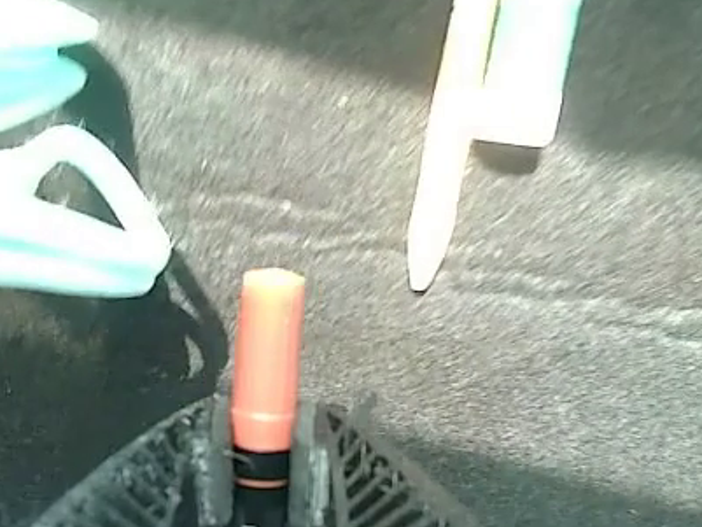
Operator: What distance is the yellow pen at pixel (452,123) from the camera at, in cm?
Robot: 22.7
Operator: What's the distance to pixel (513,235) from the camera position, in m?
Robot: 0.234
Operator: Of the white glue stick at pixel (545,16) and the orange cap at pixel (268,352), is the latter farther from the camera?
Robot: No.
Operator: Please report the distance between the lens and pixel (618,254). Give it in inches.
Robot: 9.3
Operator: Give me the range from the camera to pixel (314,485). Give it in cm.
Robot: 12.2
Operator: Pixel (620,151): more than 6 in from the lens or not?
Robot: Yes.
